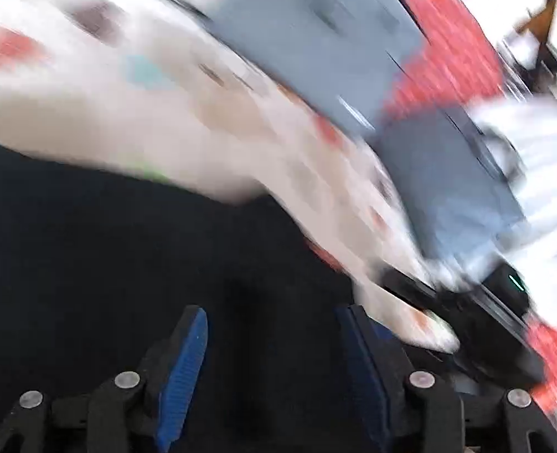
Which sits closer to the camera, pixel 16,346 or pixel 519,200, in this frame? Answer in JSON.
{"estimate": "pixel 16,346"}
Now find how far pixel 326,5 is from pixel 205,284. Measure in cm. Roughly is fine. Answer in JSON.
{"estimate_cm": 48}
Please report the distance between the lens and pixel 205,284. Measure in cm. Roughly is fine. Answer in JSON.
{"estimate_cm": 22}
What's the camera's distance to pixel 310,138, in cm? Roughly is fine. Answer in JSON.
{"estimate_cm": 48}
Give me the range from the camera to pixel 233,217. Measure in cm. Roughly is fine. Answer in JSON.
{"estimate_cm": 26}
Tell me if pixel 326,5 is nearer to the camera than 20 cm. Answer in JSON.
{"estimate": false}
